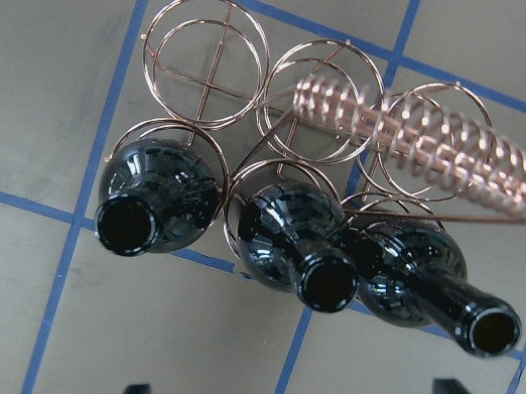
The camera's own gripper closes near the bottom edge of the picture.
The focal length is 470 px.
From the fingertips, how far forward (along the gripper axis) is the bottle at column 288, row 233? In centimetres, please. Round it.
Looks like 11 centimetres.
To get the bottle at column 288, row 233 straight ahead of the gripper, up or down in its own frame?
Shift up.
